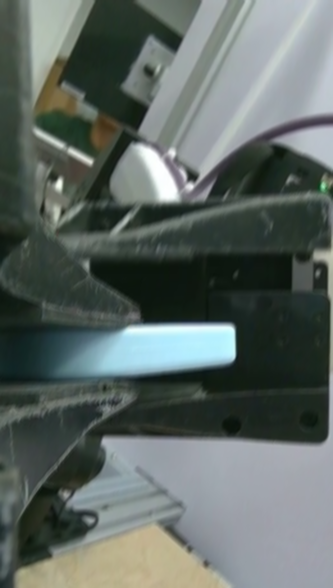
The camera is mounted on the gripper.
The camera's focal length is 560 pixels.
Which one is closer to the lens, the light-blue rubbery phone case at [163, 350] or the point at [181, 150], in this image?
The light-blue rubbery phone case at [163, 350].
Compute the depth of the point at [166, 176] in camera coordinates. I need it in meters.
0.509 m.
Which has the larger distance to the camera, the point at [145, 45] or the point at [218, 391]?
The point at [145, 45].
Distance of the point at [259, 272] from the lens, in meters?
0.213 m.
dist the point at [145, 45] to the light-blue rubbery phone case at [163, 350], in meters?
1.227 m.
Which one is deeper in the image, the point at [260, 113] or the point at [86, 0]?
The point at [86, 0].
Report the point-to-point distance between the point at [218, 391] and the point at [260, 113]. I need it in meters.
0.807 m.
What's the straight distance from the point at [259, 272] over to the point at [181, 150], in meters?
0.741 m.
